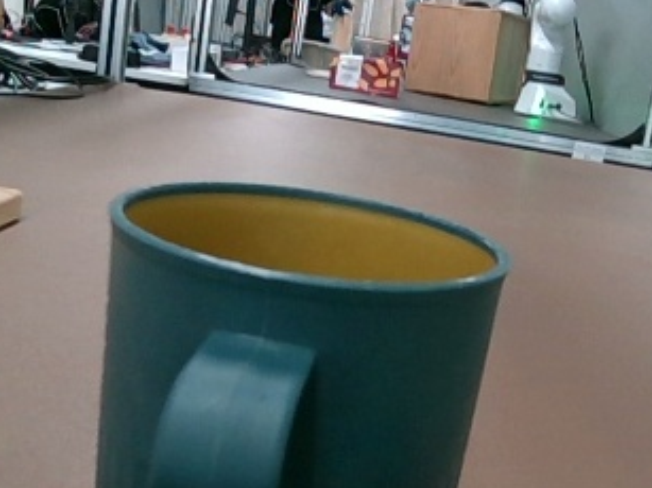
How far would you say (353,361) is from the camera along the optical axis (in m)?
0.13

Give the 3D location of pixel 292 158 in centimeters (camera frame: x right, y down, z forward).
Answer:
(-3.8, -9.7, 93.3)

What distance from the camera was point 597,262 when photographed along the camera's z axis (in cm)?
63.4

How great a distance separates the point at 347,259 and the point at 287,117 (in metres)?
1.17

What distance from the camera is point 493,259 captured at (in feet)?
0.56

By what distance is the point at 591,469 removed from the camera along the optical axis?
0.29 metres

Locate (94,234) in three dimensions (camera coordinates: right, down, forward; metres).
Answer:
(-0.138, -0.006, 0.498)

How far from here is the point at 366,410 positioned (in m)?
0.14

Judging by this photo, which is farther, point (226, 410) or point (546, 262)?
point (546, 262)

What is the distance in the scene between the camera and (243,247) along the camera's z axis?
0.643ft

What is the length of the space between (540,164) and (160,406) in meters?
1.17

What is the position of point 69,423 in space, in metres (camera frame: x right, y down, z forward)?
(-0.083, 0.058, 0.269)

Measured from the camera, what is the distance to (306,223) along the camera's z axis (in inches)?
7.80

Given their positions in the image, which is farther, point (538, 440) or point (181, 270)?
point (538, 440)

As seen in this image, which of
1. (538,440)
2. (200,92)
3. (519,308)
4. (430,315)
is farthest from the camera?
(200,92)

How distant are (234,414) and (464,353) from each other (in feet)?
0.17

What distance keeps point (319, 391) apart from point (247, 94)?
1.92 m

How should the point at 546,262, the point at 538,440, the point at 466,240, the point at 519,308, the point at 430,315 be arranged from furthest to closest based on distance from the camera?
1. the point at 546,262
2. the point at 519,308
3. the point at 538,440
4. the point at 466,240
5. the point at 430,315

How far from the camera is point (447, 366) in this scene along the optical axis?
0.15m

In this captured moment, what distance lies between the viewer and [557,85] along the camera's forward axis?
258.8cm

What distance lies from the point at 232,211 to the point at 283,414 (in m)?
0.08

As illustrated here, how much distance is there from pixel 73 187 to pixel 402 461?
51.5 centimetres

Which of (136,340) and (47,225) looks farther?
(47,225)
